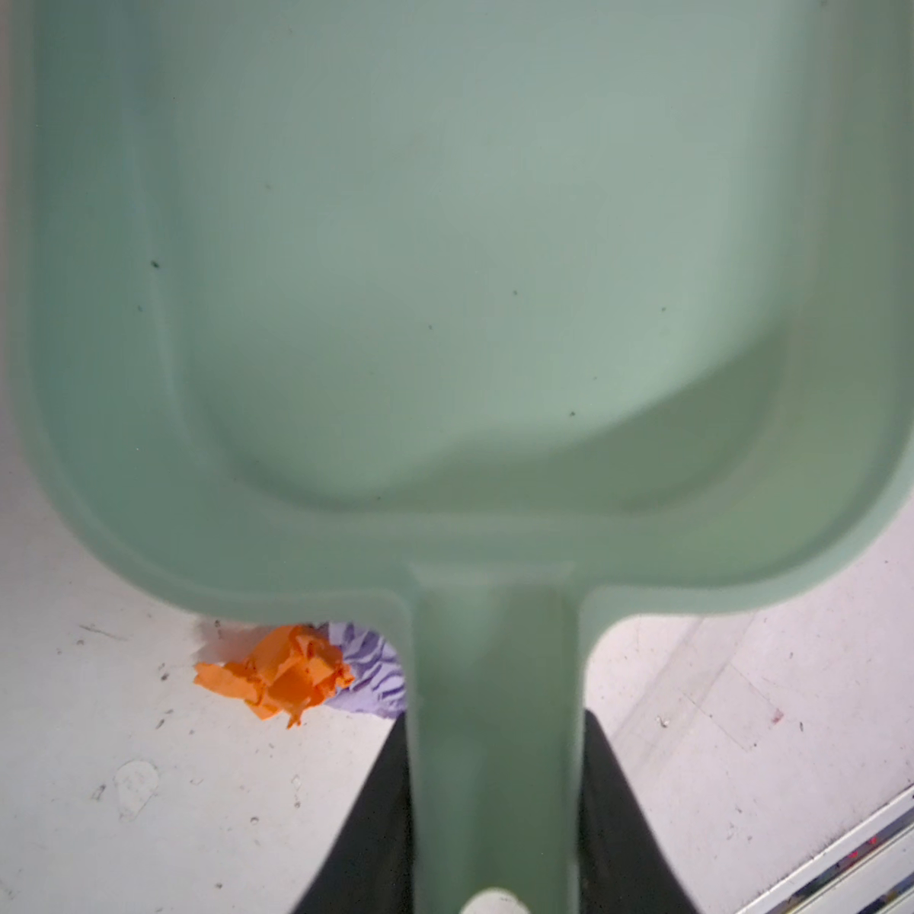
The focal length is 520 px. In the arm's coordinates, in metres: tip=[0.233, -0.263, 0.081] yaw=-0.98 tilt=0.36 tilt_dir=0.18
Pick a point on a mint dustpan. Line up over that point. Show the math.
Mint dustpan: at (476, 276)
Going straight down, the gripper lands at: (494, 748)
Offset right in the image ≈ -0.001 m
Offset up in the image ≈ 0.080 m
Image right, in the arm's axes = (cos(yaw), sin(yaw)) = (cos(-0.98), sin(-0.98)) = (0.557, -0.830)
Image up, in the arm's axes = (-sin(yaw), cos(yaw)) = (0.830, 0.557)
Move = offset right * image right + offset up * image up = -0.001 * (0.557, -0.830) + 0.080 * (0.830, 0.557) = (0.066, 0.045) m
New position = tip + move = (0.233, -0.263) + (0.066, 0.045) = (0.299, -0.218) m
Distance to move = sqrt(0.066^2 + 0.045^2) = 0.080 m
Lined up before the move (within 0.02 m)? 0.080 >= 0.02, so no
